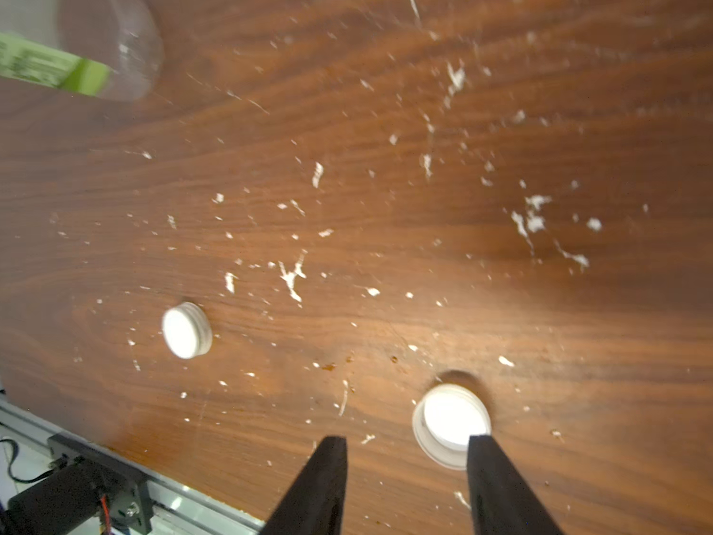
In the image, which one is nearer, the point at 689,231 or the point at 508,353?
the point at 689,231

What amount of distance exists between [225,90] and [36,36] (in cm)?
9.2

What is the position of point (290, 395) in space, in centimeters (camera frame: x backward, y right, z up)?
(-23.6, -4.5, -8.6)

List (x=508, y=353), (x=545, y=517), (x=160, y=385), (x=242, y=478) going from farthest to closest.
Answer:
(x=160, y=385) > (x=242, y=478) > (x=508, y=353) > (x=545, y=517)

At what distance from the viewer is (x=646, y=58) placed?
0.367 ft

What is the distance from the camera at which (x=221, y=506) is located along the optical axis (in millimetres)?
305

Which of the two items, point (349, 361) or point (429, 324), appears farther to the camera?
point (349, 361)

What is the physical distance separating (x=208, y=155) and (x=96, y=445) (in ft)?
1.214

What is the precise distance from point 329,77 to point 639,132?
0.149 metres

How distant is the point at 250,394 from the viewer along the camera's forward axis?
258 mm

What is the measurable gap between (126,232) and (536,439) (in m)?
0.340

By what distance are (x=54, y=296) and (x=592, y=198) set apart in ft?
1.650

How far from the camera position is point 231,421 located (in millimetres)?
275

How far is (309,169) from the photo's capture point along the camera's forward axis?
195mm

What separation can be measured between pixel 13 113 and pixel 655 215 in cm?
52.7

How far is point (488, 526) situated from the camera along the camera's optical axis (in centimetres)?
7.4

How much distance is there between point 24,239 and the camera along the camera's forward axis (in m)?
0.396

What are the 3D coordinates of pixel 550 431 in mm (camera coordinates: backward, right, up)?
(-151, 98, -77)

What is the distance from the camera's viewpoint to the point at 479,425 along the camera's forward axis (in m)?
0.163

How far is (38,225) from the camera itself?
0.375 m

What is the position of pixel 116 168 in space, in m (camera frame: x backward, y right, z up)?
(-0.291, -0.196, 0.077)

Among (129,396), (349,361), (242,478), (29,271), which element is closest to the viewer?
(349,361)
